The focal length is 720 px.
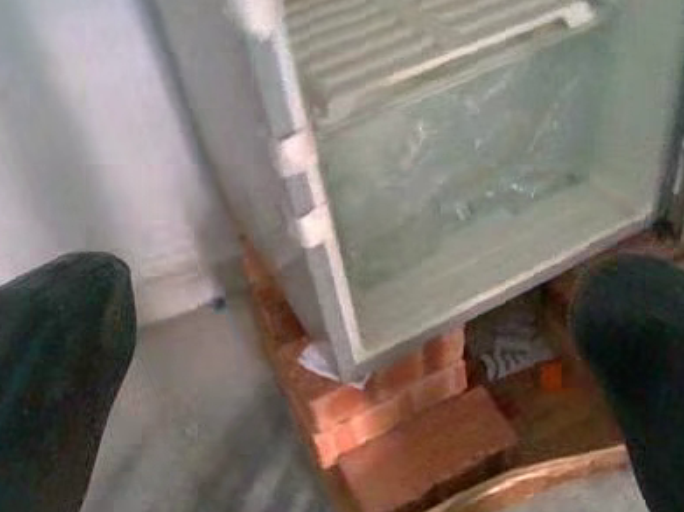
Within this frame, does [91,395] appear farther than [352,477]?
No

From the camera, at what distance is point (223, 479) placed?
936 millimetres

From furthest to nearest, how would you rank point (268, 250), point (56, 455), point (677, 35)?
point (268, 250) → point (677, 35) → point (56, 455)

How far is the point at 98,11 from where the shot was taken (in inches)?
33.41

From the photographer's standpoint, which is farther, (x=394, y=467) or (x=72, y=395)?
(x=394, y=467)

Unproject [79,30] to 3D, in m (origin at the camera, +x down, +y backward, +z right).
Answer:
(-0.277, -0.855, -0.323)

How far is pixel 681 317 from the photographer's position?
7.9cm

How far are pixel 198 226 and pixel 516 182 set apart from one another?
1.621 ft

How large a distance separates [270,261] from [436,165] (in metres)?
0.238

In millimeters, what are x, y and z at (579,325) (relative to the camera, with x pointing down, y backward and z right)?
(10, -99, 33)

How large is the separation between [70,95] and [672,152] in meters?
0.719

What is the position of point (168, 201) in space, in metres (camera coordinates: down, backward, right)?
(-0.080, -1.040, -0.257)

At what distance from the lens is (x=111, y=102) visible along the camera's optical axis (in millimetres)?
918

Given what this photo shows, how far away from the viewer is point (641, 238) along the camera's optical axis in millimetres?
847

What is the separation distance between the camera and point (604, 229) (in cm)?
82.6

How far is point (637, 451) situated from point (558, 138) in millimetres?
775

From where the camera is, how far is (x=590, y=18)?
2.346 feet

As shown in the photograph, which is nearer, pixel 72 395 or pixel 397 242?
pixel 72 395

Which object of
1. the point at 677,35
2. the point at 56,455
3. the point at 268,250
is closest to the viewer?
the point at 56,455

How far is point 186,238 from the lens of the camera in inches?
42.96

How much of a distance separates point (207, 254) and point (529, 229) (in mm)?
520

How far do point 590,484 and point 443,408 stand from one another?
0.193 metres

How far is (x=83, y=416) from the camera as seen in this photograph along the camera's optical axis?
0.083m
